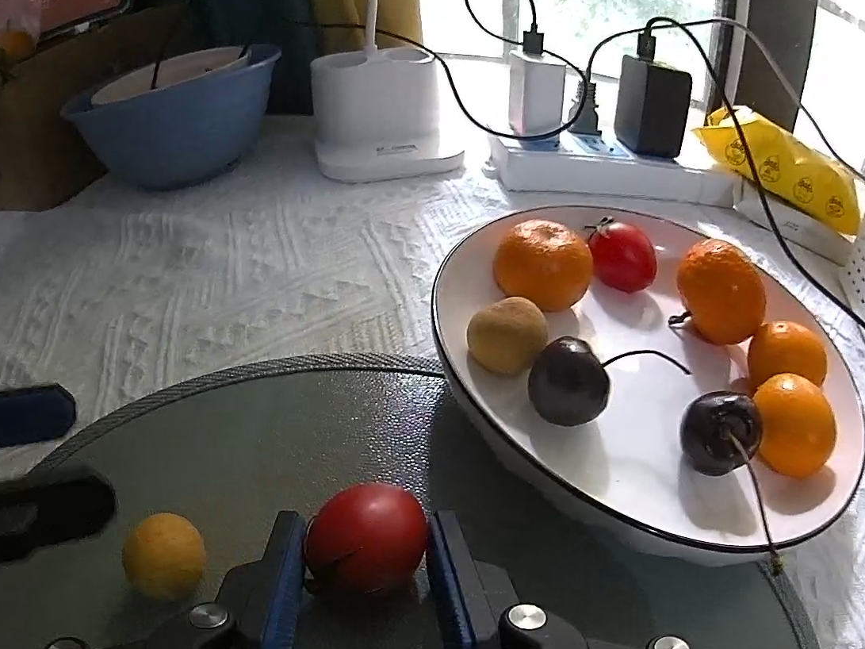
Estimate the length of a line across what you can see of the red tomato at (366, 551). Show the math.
True size: about 2.7 cm
Endpoints: (366, 482), (366, 593)
Size in pixels = 593 - 482 = 111 px
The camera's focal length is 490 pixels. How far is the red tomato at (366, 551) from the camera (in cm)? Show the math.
Distance = focal length * true size / size in pixels = 490 * 2.7 / 111 = 11.9 cm
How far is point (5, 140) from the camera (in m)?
0.27
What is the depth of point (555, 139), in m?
0.27
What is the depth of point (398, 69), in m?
0.28
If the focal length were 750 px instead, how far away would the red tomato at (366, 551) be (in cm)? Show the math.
Distance = focal length * true size / size in pixels = 750 * 2.7 / 111 = 18.2 cm
